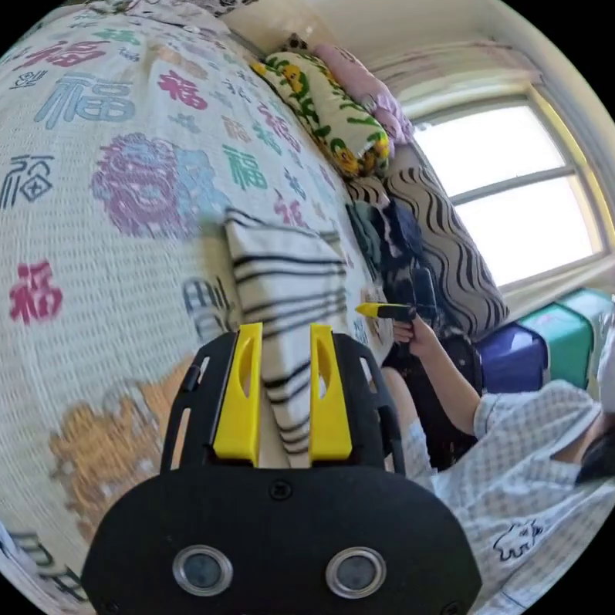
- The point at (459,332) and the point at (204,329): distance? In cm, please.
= 114.4
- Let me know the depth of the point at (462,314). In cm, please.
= 92.8
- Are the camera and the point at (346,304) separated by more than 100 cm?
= no
